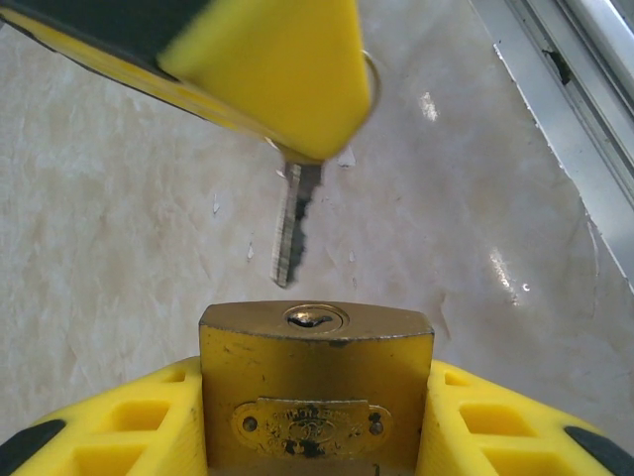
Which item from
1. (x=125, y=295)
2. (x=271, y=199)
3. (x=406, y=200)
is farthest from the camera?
(x=125, y=295)

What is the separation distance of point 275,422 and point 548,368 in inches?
6.55

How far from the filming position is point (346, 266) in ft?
0.802

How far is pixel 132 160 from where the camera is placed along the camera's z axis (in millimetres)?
369

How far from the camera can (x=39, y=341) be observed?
1.406ft

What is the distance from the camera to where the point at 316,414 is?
0.072 m

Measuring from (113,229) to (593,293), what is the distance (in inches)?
14.88

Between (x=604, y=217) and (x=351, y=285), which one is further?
(x=351, y=285)

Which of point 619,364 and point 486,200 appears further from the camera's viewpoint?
point 486,200

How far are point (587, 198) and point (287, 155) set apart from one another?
0.170 metres

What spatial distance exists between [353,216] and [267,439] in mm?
193

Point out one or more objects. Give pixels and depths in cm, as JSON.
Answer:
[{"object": "keyway", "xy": [315, 317], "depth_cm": 8.2}]

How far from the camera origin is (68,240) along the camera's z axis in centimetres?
41.4

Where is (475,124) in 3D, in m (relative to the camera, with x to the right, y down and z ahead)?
(0.090, -0.064, 0.212)

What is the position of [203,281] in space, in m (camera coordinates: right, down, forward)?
(-0.084, 0.031, 0.306)

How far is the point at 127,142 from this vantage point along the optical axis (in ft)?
1.230

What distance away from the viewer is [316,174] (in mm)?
261

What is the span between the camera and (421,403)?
0.248ft
